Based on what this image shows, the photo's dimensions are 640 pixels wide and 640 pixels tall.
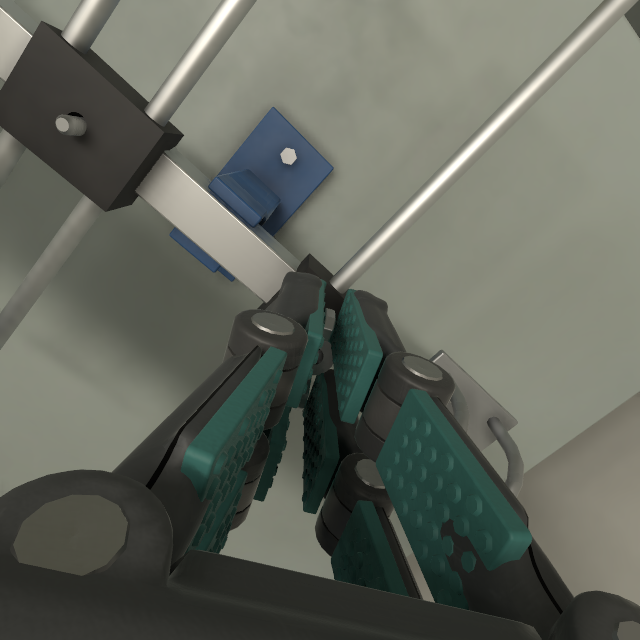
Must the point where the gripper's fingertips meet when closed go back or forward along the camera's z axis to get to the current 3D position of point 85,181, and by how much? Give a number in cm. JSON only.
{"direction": "forward", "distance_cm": 1.9}

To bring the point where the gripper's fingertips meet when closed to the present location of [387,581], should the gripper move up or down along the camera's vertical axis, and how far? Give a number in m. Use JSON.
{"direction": "down", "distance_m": 0.031}

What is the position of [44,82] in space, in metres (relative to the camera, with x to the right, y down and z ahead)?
(-0.089, -0.077, 0.136)

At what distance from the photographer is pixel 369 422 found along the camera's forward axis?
9.2 cm

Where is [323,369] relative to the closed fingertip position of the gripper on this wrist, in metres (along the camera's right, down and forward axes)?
(0.003, 0.000, 0.014)

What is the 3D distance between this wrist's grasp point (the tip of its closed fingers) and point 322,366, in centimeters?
1.4

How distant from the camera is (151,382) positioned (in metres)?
0.32

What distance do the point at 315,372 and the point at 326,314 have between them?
0.079ft

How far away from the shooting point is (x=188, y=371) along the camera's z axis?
0.32 metres

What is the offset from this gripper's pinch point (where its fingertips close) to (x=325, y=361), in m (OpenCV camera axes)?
(0.004, -0.003, 0.013)

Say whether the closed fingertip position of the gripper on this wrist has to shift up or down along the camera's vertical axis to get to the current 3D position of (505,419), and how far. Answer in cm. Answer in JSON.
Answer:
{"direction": "down", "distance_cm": 3.0}

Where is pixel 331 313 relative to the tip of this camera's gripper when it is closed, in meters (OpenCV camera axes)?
(0.006, -0.019, 0.002)

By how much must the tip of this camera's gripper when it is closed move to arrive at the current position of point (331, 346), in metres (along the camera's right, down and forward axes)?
(0.006, -0.008, 0.005)

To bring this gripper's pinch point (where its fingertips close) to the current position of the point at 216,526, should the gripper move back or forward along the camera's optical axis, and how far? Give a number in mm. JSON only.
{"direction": "back", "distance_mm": 53}

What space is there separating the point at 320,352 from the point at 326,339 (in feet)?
0.07

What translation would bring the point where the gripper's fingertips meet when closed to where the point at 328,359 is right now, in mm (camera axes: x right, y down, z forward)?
(5, -3, 12)

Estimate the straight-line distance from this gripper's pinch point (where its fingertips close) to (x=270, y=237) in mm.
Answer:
79

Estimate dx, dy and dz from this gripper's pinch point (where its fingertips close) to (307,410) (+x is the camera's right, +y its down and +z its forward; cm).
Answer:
(-0.2, 1.4, 1.5)

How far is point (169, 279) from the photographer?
0.947ft
